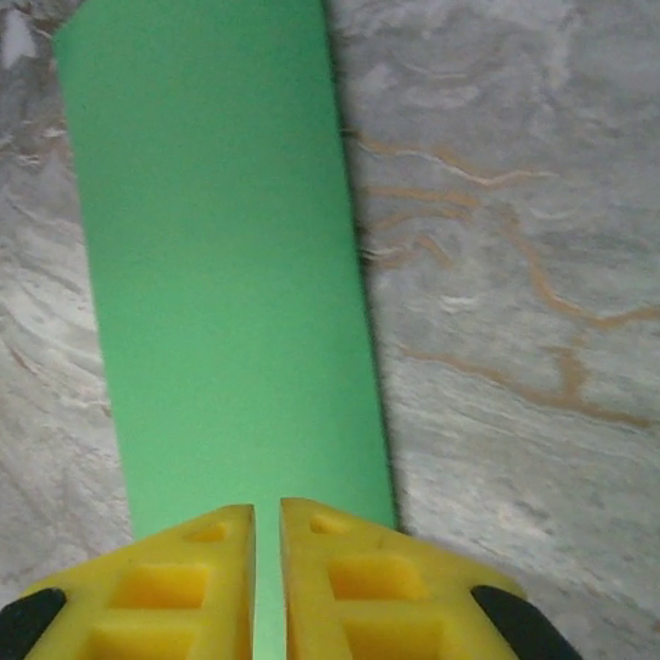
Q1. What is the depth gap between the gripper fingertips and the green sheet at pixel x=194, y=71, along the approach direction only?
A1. 7.5 centimetres.

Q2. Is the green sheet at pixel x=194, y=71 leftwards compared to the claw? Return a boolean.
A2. True

